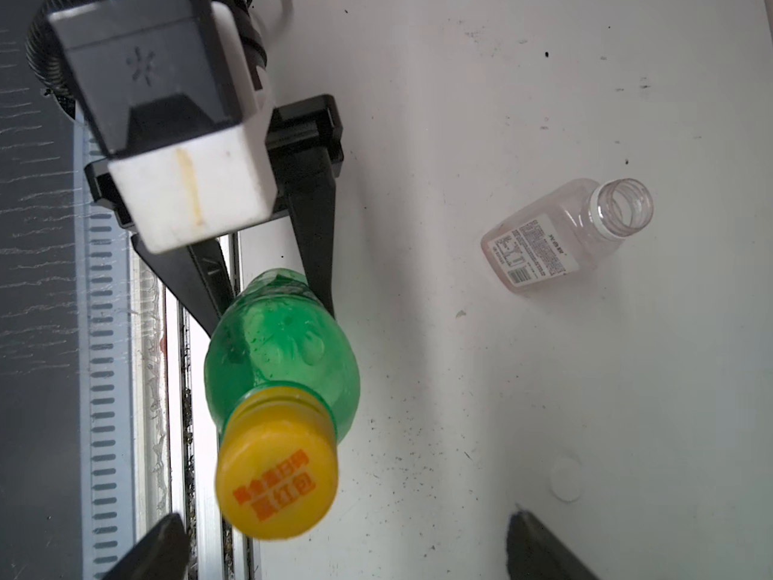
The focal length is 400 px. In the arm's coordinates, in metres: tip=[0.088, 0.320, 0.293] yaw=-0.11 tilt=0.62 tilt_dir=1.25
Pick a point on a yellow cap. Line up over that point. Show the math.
Yellow cap: at (277, 471)
Where the gripper would land: (306, 406)
Gap right in the picture: about -0.018 m
Gap up in the picture: about 0.014 m, after correcting for the viewing angle (in raw pixels, the point is below the landing spot)
Picture right, in the arm's axes = (cos(yaw), sin(yaw)) = (cos(-0.11), sin(-0.11)) = (0.994, -0.110)
Picture up, in the arm's axes = (-sin(yaw), cos(yaw)) = (0.110, 0.994)
Move = gap right * picture right + gap up * picture up = -0.018 * (0.994, -0.110) + 0.014 * (0.110, 0.994) = (-0.016, 0.016) m
Goal = tip + move = (0.088, 0.320) + (-0.016, 0.016) = (0.072, 0.336) m
Length of the move = sqrt((-0.016)^2 + 0.016^2) = 0.023 m
Already lined up (within 0.02 m)? 0.023 >= 0.02, so no
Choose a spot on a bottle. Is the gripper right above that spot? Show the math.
Bottle: at (557, 237)
Where the gripper would land: (306, 406)
Gap right in the picture: about 0.194 m
Gap up in the picture: about 0.132 m
Picture right, in the arm's axes = (cos(yaw), sin(yaw)) = (cos(-0.11), sin(-0.11)) = (0.994, -0.110)
Picture up, in the arm's axes = (-sin(yaw), cos(yaw)) = (0.110, 0.994)
Move = gap right * picture right + gap up * picture up = 0.194 * (0.994, -0.110) + 0.132 * (0.110, 0.994) = (0.207, 0.110) m
Goal = tip + move = (0.088, 0.320) + (0.207, 0.110) = (0.295, 0.430) m
Length of the move = sqrt(0.207^2 + 0.110^2) = 0.234 m
Lined up (within 0.02 m)? 0.234 >= 0.02, so no
